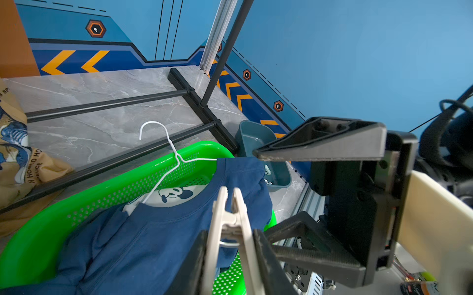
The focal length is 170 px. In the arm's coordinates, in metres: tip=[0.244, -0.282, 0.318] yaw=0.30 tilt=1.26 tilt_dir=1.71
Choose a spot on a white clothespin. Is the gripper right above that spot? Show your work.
White clothespin: at (228, 224)
Where the gripper would land: (231, 238)
Gap right in the picture ≈ -0.005 m
Gap up in the picture ≈ 0.004 m
Picture right, in the arm's axes = (cos(yaw), sin(yaw)) = (cos(0.30), sin(0.30)) = (0.955, 0.296)
Picture up, in the arm's axes = (-sin(yaw), cos(yaw)) = (-0.296, 0.955)
Move = gap right · picture right + gap up · picture up = -0.005 · (0.955, 0.296) + 0.004 · (-0.296, 0.955) = (-0.006, 0.002) m
Target = tip + move = (0.244, -0.282) + (-0.006, 0.002) = (0.238, -0.280) m
Length of the move = √((-0.006)² + 0.002²) = 0.006 m
Lined up (within 0.02 m)? 0.006 < 0.02, so yes
